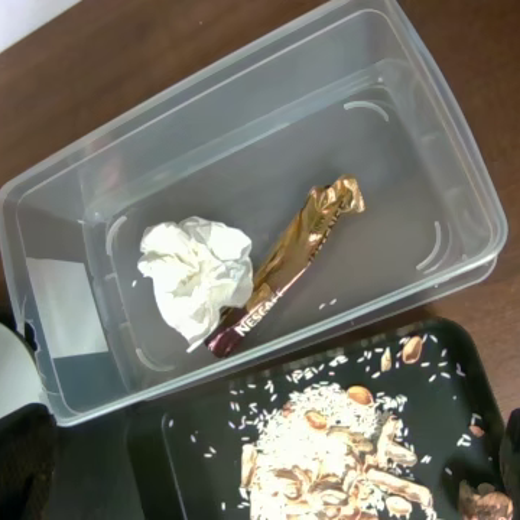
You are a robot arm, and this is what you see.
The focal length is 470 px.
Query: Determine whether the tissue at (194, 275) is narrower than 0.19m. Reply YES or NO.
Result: YES
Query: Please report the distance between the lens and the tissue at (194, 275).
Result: Close to 0.353m.
